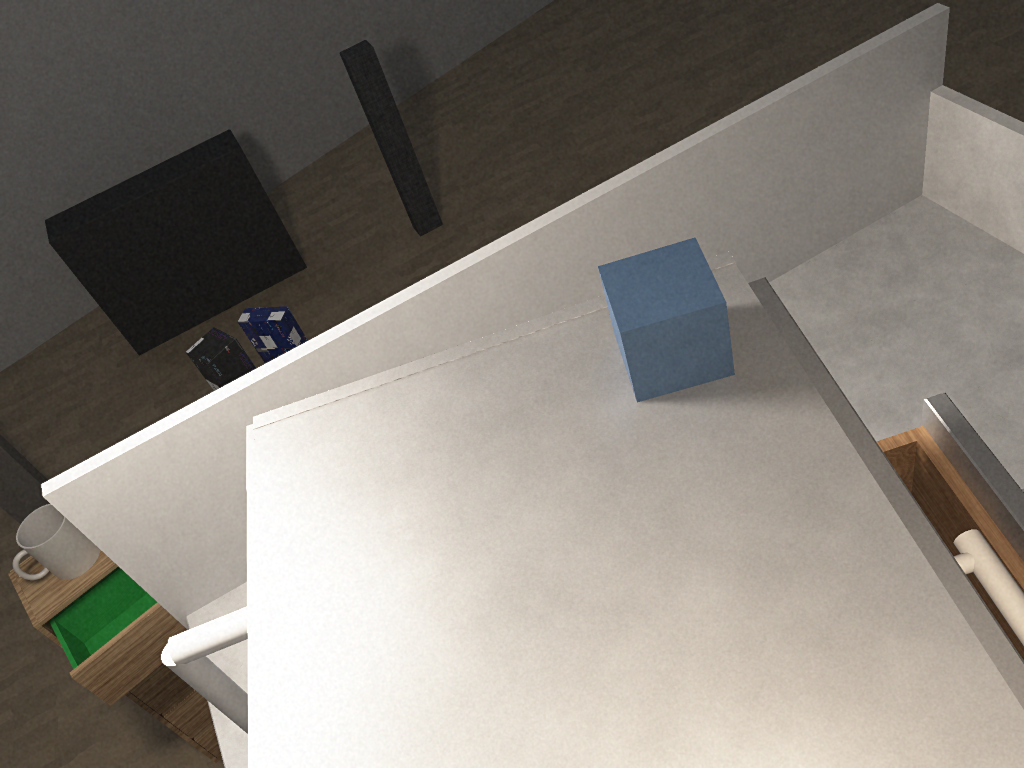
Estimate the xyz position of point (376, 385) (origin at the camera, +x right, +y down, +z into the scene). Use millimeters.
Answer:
(-61, 1, 413)

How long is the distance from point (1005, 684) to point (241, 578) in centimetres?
104.9

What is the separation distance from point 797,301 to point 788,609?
3.388 ft

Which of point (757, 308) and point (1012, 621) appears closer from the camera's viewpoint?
point (1012, 621)

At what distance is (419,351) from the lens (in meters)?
1.086

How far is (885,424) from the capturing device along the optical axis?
1.094m

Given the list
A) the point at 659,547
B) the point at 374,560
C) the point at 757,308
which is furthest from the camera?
the point at 757,308

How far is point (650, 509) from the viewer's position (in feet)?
1.090

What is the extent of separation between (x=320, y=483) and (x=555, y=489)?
4.02 inches

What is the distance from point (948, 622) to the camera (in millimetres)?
278

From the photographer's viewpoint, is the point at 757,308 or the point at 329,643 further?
the point at 757,308

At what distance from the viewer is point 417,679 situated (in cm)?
31.1

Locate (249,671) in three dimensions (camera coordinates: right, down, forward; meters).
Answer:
(-0.095, 0.104, 0.330)

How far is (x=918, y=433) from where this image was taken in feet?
1.672

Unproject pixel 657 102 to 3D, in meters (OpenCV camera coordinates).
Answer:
(0.530, -1.026, 3.332)

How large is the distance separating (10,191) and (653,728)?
3.306m

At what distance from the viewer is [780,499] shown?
1.054 feet

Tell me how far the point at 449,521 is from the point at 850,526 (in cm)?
14.5

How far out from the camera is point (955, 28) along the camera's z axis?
3.164 m

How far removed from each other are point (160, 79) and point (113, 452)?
257.1 cm

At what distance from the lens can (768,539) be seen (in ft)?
1.024

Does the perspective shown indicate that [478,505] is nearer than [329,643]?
No

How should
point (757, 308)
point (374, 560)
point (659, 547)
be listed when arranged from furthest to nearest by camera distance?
point (757, 308), point (374, 560), point (659, 547)
